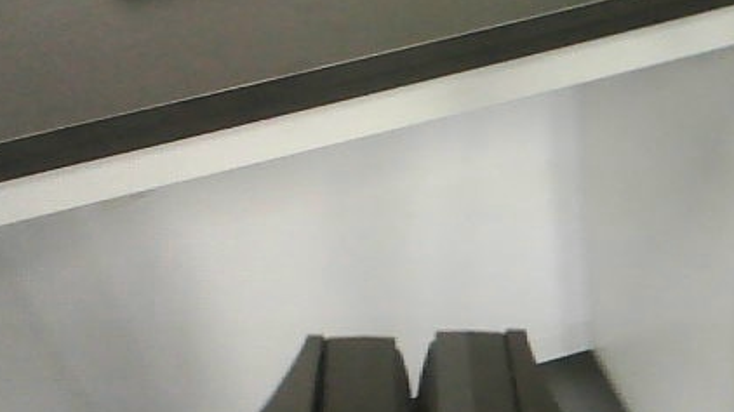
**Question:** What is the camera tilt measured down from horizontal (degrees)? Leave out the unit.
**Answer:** 39

